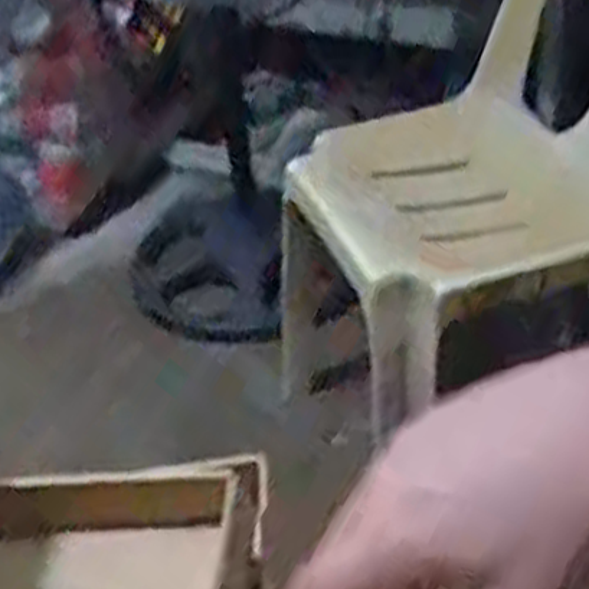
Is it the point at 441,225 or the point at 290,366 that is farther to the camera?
the point at 290,366

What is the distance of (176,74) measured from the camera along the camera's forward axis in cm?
180.9

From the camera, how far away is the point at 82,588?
24.85 inches

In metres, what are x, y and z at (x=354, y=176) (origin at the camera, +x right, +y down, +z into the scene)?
(0.070, -0.137, 1.241)

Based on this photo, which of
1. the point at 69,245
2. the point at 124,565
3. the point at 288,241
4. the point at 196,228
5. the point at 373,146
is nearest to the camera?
the point at 124,565

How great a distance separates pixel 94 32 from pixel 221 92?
22.2cm

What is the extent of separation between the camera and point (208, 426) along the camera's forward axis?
1.61 meters

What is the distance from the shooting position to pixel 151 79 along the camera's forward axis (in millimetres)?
1800

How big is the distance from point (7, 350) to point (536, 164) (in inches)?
33.86

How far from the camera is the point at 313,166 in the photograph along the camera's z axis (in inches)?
47.27

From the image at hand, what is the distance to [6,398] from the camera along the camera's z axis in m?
1.71

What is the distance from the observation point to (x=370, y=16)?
1.80 meters

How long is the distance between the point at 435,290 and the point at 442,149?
0.24 metres

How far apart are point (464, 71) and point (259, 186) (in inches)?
15.50

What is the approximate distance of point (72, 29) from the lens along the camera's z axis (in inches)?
68.35

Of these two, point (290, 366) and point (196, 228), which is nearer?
point (290, 366)

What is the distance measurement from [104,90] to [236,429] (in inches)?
24.19

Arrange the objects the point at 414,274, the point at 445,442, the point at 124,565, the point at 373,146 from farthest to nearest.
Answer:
1. the point at 373,146
2. the point at 414,274
3. the point at 124,565
4. the point at 445,442

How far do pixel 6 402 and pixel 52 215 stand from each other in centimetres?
32.4

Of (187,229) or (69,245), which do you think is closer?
(69,245)

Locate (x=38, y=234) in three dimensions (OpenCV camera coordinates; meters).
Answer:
(-0.418, -0.098, 1.789)

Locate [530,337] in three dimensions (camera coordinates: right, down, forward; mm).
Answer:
(252, 46, 1126)

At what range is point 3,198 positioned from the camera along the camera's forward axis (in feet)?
5.74
